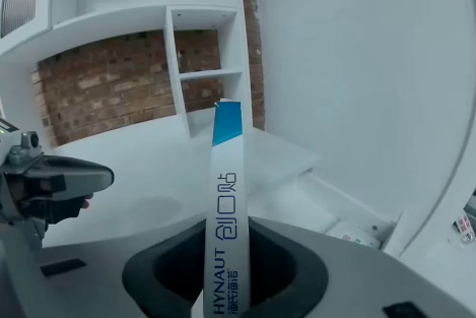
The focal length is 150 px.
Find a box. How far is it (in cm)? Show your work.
Location: (224, 214)
Opposite edges: (208, 214), (247, 214)
Size in pixels = 247 - 208 = 39 px
Physical size ≈ 2.4 cm
Distance = focal length · physical size / size in pixels = 150 · 2.4 / 39 = 9.2 cm
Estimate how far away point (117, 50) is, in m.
0.57
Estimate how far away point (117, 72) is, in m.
0.61
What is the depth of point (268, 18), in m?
0.71
